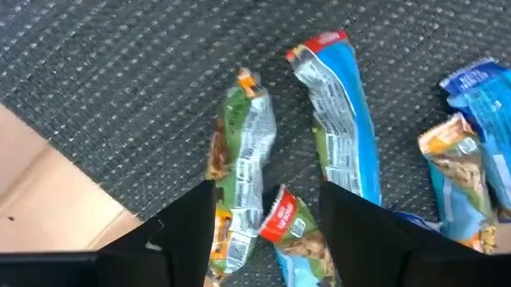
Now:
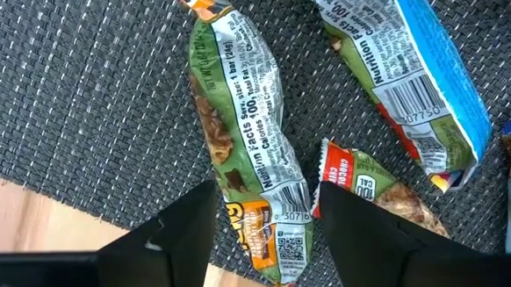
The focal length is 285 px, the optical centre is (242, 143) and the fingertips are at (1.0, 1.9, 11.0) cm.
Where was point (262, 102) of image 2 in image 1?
[258, 152]
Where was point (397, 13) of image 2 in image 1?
[354, 133]
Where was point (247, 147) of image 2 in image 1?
[237, 177]
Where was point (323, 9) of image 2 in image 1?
[316, 111]
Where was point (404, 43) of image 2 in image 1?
[352, 150]
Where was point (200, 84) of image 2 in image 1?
[225, 128]
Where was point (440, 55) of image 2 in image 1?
[368, 167]
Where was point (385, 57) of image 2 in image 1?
[339, 152]
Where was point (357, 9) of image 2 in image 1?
[335, 121]
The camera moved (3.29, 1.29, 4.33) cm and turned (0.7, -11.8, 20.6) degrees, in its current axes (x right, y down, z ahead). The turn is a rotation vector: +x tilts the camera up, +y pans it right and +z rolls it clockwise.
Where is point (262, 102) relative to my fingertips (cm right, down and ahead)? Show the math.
Same point in image 1: (258, 152)
Lens distortion: small
Corrected for the turn = (258, 152) rotated by (-0.7, 11.8, -20.6) degrees = (320, 139)
Disparity in x = 320 - 262 = 58 px
Pixels from centre = 320 - 242 = 78 px
Depth = (focal length * move right - pixels from centre * move ahead) / disparity = (285 * 3.29 - 78 * 4.33) / 58 = (937.65 - 337.74) / 58 = 599.91 / 58 = 10.3 cm
Right of the camera = (x - centre x) * depth / focal length = (262 - 242) * 10.3 / 285 = 0.7 cm
Down from the camera = (y - centre y) * depth / focal length = (102 - 143) * 10.3 / 285 = -1.5 cm
From the fingertips = (right, down, depth) - fingertips = (0.7, -1.5, 10.3) - (1.0, 1.9, 11.0) = (-0.3, -3.4, -0.7) cm
Between the fingers? no
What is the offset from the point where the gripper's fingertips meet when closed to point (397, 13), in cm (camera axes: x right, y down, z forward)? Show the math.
Same point in image 1: (354, 133)
Lens distortion: small
Corrected for the turn = (354, 133) rotated by (-0.7, 11.8, -20.6) degrees = (416, 81)
Disparity in y = 81 - 13 = 68 px
Pixels from centre = 81 - 143 = -62 px
Depth = (focal length * move down - pixels from centre * move ahead) / disparity = (285 * 1.29 - (-62) * 4.33) / 68 = (367.65 - (-268.46)) / 68 = 636.11 / 68 = 9.4 cm
Right of the camera = (x - centre x) * depth / focal length = (397 - 242) * 9.4 / 285 = 5.1 cm
Down from the camera = (y - centre y) * depth / focal length = (13 - 143) * 9.4 / 285 = -4.3 cm
From the fingertips = (right, down, depth) - fingertips = (5.1, -4.3, 9.4) - (1.0, 1.9, 11.0) = (4.1, -6.2, -1.6) cm
Between the fingers? no
